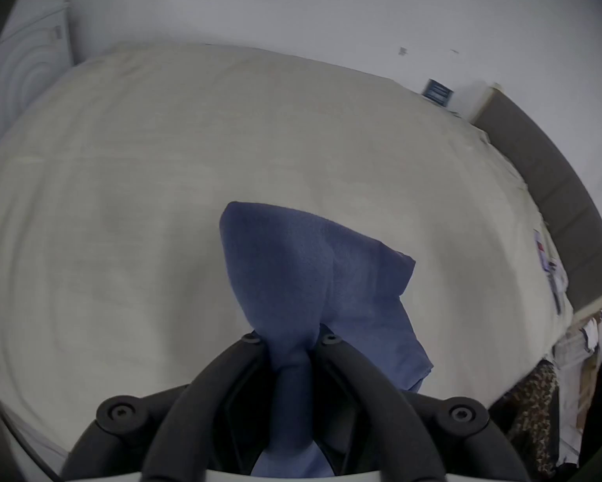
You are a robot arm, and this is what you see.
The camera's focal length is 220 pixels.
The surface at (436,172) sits 436 mm from the camera.
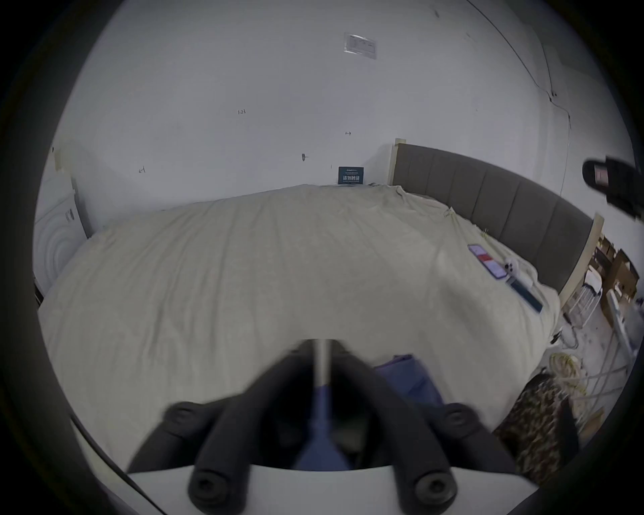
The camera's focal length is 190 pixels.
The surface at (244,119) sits 764 mm from the camera.
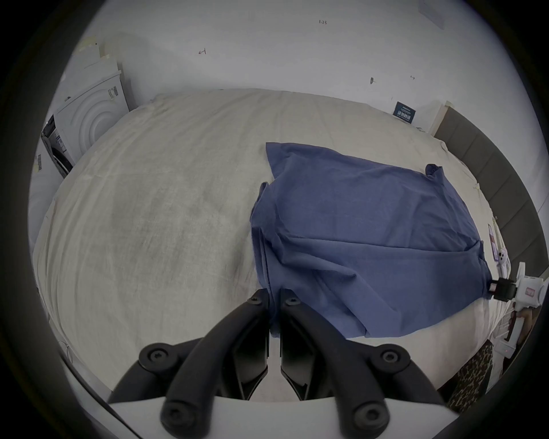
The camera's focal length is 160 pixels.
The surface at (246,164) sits 266 mm from the camera.
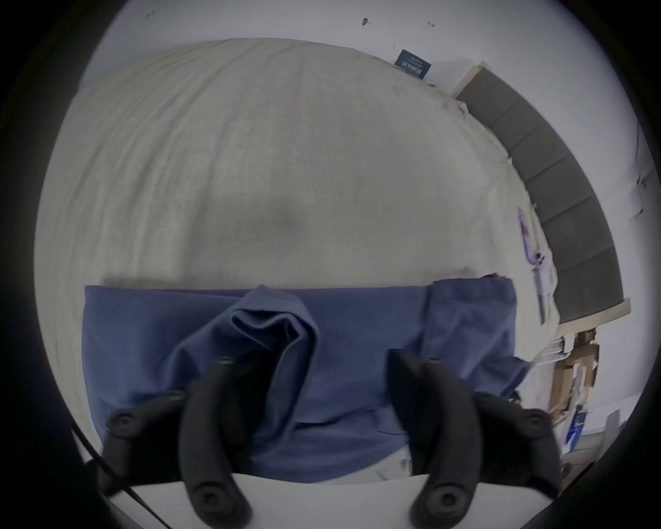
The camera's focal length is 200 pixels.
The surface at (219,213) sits 129 mm from the camera.
